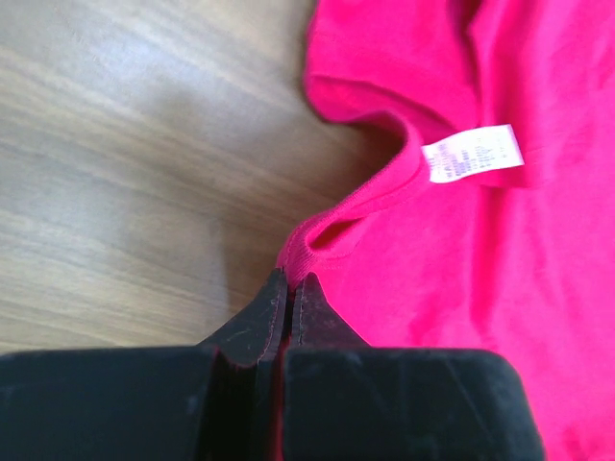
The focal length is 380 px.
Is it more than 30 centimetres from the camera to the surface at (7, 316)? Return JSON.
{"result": false}
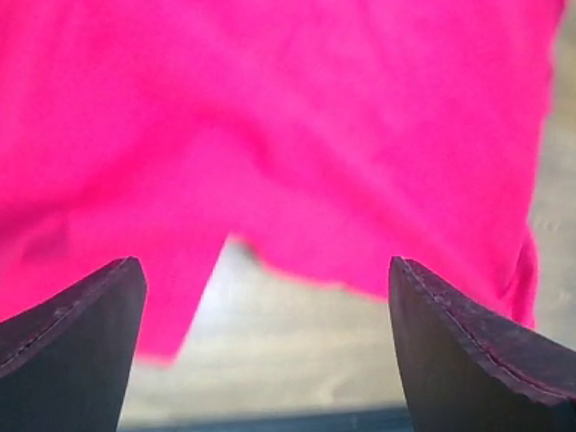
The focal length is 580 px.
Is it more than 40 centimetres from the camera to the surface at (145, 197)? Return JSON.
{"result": false}
